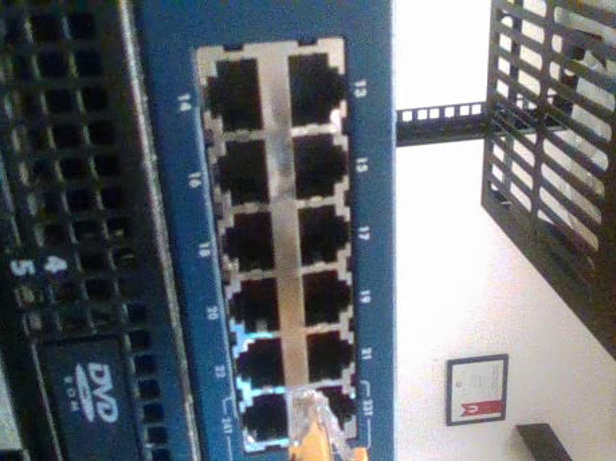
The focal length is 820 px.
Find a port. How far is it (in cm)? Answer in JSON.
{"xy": [317, 83], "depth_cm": 14.1}
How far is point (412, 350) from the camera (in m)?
4.536
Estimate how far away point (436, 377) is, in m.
4.673
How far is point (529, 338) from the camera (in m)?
4.573
